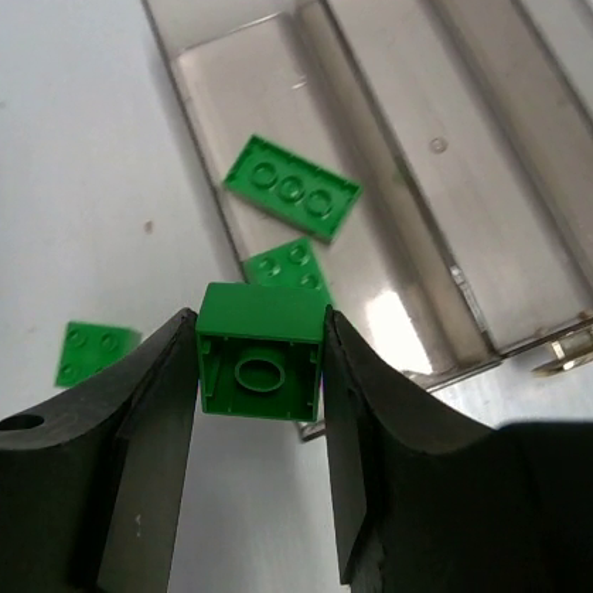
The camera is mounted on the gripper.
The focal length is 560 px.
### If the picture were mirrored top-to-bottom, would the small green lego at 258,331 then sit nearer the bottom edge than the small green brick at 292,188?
No

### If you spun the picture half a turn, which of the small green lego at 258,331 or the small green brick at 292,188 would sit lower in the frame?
The small green brick

